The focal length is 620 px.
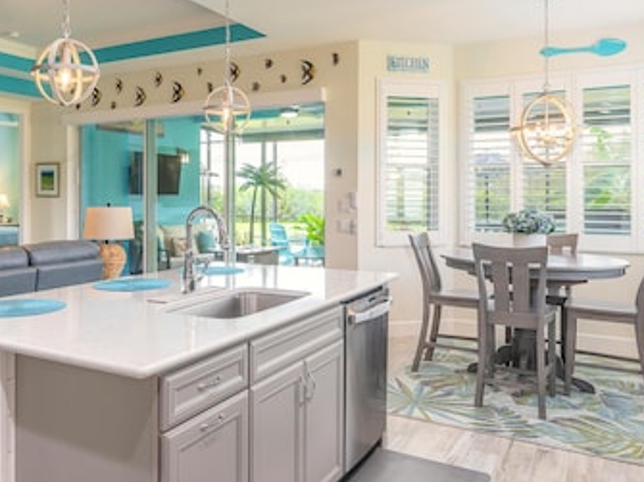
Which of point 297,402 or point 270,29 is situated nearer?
point 297,402

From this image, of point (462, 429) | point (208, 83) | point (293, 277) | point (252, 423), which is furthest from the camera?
point (208, 83)

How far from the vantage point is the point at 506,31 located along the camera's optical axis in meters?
5.74

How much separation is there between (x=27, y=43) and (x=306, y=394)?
18.6 ft

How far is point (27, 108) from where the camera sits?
7.61 metres

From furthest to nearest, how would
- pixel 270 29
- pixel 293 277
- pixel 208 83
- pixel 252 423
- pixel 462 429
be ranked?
pixel 208 83, pixel 270 29, pixel 462 429, pixel 293 277, pixel 252 423

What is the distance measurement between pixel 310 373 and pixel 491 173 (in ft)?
13.6

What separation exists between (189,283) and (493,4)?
3471 mm

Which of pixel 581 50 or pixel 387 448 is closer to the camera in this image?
pixel 387 448

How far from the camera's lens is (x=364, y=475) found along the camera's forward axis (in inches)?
128

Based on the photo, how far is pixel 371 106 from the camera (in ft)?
19.6

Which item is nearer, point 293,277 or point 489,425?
point 293,277

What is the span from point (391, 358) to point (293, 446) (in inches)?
120

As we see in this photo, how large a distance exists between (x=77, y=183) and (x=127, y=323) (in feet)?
19.7

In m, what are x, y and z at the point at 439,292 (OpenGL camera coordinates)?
(0.88, -0.39, -5.07)

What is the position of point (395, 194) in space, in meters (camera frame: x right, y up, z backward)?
(0.67, 0.46, -6.11)

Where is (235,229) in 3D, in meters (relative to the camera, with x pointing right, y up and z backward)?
(-1.02, 0.14, -7.12)

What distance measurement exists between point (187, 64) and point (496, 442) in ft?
15.9

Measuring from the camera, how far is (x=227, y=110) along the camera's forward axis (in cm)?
362

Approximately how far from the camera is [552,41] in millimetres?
5867

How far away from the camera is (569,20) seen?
5.43 metres

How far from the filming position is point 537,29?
5.72m

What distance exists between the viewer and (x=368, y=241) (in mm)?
6028
